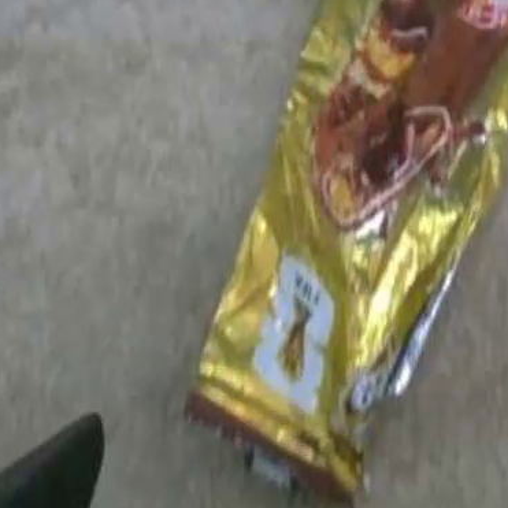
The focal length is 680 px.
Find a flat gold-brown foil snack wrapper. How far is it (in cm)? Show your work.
Position in the image: (374, 181)
Endpoints: (278, 128), (495, 199)
Apparent span = √((495 - 278)² + (199 - 128)²) = 228 px
Real span ≈ 6.6 cm
Distance from the camera = focal length × real span / apparent span = 680 × 6.6 / 228 = 19.7 cm
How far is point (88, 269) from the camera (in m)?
0.20
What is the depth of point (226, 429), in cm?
16.8
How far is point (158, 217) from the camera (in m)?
0.20
